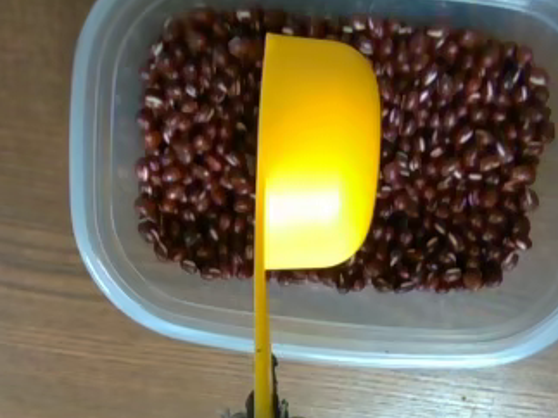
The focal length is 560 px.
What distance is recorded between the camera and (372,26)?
0.18m

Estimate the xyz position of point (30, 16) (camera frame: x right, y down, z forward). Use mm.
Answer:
(-101, -78, 231)

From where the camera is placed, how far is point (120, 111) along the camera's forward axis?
0.17 m

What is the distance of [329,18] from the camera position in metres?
0.18

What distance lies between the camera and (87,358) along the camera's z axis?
0.825 ft

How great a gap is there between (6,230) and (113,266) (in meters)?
0.10

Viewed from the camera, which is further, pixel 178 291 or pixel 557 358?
pixel 557 358

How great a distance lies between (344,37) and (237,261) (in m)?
0.08

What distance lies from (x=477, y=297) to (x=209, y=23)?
12.8 cm

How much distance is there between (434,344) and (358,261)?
0.133 feet

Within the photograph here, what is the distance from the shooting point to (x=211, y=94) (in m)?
0.19

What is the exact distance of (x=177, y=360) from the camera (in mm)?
250

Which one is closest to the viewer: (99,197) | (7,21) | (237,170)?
(99,197)

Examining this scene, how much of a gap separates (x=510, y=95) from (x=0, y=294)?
0.733 feet

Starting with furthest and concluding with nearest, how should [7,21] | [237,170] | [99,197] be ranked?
[7,21], [237,170], [99,197]

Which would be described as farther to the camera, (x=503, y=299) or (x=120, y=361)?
(x=120, y=361)

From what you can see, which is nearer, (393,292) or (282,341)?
(282,341)

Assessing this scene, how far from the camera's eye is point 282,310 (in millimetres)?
190

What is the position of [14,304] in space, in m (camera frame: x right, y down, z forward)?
(-0.119, 0.043, 0.249)

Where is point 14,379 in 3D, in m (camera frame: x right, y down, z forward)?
(-0.123, 0.079, 0.255)

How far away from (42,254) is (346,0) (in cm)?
16.7

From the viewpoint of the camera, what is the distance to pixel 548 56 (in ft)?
0.56

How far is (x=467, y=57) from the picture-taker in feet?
0.60
